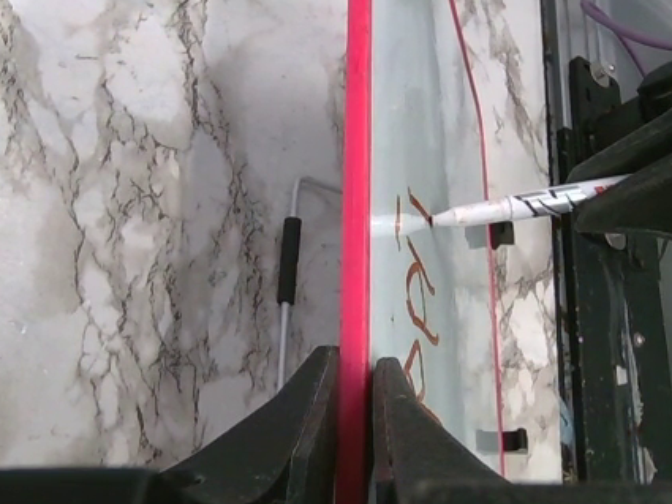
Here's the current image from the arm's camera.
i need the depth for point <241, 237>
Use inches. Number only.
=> 13.9
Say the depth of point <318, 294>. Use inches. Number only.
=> 14.5
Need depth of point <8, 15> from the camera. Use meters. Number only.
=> 0.328
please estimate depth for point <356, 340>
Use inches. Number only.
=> 5.5
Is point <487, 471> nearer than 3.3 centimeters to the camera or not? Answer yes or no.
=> no
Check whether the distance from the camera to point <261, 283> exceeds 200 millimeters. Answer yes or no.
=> yes
